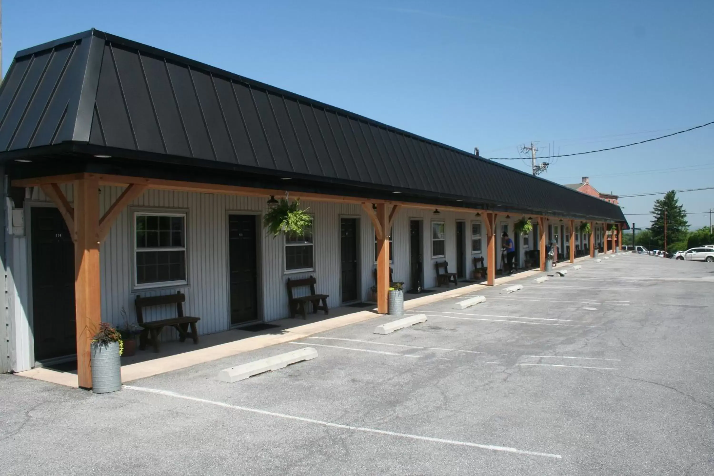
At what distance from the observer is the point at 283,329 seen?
1064 centimetres

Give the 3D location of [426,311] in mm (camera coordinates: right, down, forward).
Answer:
(1792, 1890, 13422)

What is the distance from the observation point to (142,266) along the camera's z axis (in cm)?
891

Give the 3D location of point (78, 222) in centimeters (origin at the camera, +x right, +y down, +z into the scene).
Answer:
(-337, -18, 630)

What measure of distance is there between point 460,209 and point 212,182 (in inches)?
435

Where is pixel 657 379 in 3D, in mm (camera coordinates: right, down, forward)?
(3960, 1860, 6875)

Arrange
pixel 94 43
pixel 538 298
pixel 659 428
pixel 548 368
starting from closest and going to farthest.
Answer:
pixel 659 428 < pixel 94 43 < pixel 548 368 < pixel 538 298

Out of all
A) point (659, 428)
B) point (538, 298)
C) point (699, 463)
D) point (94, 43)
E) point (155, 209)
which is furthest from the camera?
point (538, 298)

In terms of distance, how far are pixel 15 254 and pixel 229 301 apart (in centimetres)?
405

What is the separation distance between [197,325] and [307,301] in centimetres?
296

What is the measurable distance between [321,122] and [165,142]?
3.99 metres

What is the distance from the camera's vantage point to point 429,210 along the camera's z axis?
1858cm

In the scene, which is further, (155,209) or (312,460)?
(155,209)

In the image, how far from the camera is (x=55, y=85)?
6.32 m

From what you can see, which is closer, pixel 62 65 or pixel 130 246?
pixel 62 65

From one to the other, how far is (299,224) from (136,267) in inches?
111

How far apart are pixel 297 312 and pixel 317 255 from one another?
5.25 ft

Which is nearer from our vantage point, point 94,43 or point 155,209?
point 94,43

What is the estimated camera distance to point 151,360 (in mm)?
7984

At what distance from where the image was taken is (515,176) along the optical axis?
22453 millimetres

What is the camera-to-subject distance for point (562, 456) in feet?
14.7

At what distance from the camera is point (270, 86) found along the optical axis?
8.88 m

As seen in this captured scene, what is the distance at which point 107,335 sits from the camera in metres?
6.31
